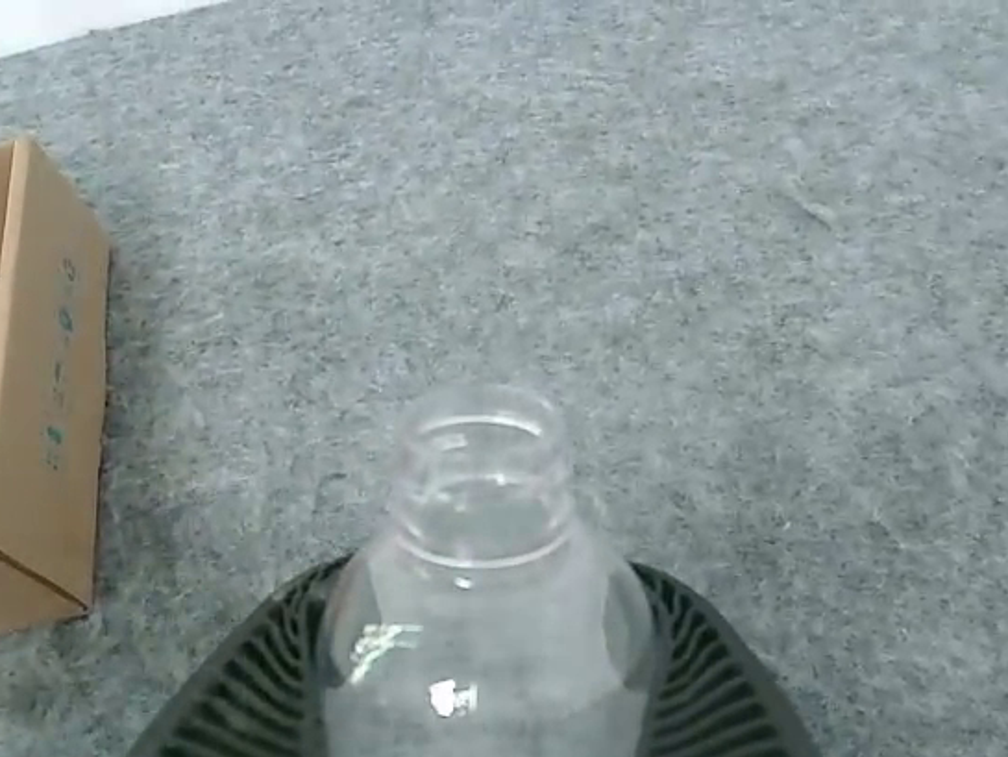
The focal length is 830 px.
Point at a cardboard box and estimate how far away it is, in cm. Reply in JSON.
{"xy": [8, 415], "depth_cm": 22.1}
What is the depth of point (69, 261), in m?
0.279
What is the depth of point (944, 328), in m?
0.254
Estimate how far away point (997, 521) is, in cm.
22.3
